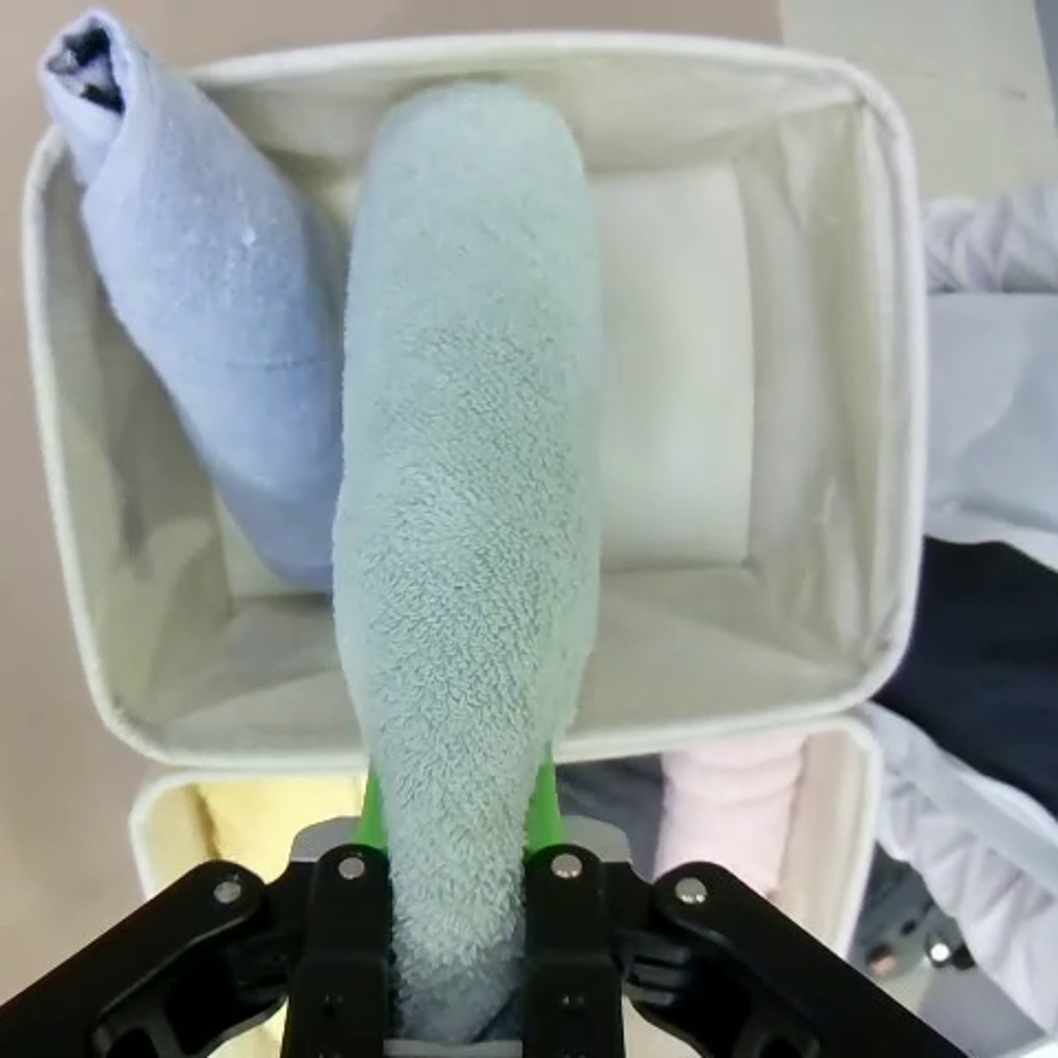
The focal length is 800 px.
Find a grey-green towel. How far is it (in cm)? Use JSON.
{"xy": [470, 552], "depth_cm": 12.5}
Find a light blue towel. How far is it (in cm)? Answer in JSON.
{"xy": [206, 307], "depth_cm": 21.5}
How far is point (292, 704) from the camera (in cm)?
28.2
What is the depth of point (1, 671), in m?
0.404
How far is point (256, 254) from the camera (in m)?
0.213
